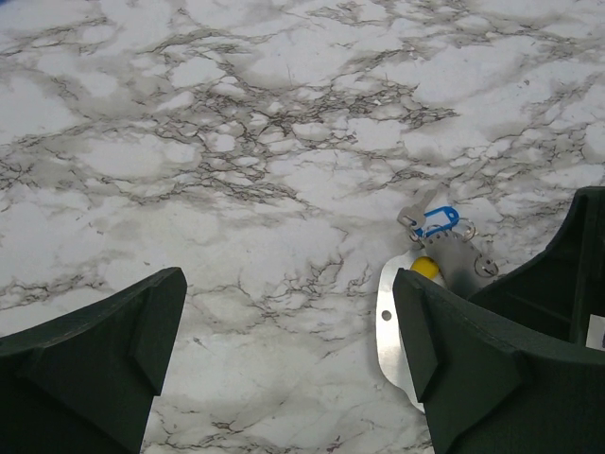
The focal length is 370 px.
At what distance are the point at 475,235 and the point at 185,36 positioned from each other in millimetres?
385

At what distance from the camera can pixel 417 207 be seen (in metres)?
0.36

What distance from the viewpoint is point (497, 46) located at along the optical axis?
0.45 m

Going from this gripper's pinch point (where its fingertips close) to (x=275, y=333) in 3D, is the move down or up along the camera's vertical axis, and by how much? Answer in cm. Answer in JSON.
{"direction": "down", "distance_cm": 6.7}

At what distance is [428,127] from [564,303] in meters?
0.24

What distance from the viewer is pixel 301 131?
386 mm

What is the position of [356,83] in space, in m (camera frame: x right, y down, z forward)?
(0.057, -0.165, 0.414)

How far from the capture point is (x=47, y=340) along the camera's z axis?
7.8 centimetres

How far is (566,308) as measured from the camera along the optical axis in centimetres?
22.1

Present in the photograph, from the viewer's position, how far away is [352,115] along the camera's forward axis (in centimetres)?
39.7

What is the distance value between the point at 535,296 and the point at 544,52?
0.37 m

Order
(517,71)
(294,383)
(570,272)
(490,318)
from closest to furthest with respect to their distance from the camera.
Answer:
(490,318) → (570,272) → (294,383) → (517,71)

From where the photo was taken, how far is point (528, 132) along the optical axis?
0.40 metres

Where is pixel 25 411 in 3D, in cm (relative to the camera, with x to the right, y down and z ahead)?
(-5.2, 3.3, 6.7)

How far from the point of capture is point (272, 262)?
1.099ft

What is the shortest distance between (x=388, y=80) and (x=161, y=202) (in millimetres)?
280

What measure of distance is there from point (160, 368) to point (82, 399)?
45 millimetres

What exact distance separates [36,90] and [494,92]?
19.76 inches

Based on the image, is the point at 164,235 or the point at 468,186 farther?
the point at 468,186

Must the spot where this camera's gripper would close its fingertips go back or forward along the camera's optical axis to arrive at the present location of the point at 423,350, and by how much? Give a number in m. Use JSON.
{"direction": "back", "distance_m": 0.029}

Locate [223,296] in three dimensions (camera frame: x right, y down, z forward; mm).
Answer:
(-71, 56, 321)

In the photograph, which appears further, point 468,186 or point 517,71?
point 517,71

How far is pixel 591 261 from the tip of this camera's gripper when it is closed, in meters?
0.17

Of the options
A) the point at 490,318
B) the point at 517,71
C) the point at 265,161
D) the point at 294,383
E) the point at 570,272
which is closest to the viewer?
the point at 490,318

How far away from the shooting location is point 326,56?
42.5 cm

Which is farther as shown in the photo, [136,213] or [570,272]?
[136,213]

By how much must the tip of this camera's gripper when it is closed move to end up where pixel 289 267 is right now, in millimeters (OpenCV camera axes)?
(-8, 13, 185)
